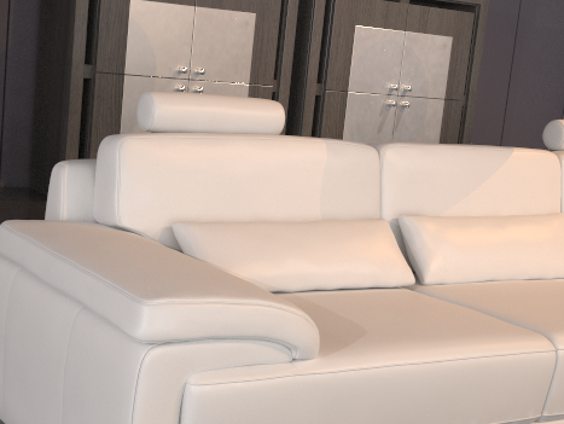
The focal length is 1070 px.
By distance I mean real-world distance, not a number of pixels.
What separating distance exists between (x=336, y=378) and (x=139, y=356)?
1.41 feet

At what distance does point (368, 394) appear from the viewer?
219cm

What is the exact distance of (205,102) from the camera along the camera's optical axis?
277 cm

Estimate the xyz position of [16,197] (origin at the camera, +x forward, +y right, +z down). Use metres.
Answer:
(4.36, -1.09, -0.06)

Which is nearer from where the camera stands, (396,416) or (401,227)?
(396,416)

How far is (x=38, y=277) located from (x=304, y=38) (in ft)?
9.56

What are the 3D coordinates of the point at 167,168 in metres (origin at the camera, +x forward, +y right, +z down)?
(2.62, -0.28, -0.11)

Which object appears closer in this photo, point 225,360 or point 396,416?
point 225,360

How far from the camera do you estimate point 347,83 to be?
5050mm

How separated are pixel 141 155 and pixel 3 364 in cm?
59

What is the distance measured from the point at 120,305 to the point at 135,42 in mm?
2615

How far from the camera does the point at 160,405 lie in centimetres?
193

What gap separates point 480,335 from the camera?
2.42m

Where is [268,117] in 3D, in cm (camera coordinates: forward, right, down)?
(287, -4, -25)

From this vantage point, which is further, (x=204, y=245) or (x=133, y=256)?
(x=204, y=245)

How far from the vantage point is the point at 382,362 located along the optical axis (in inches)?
86.6

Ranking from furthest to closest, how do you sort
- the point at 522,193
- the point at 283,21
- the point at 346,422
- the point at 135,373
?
the point at 283,21 > the point at 522,193 > the point at 346,422 > the point at 135,373

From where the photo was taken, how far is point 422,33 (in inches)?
207

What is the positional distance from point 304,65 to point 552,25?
206 centimetres

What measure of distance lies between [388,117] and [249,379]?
336cm

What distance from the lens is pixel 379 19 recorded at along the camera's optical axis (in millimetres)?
5091

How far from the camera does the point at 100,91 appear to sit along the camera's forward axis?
435 cm

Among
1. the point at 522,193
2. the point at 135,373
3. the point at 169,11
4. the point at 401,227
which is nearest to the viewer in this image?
the point at 135,373
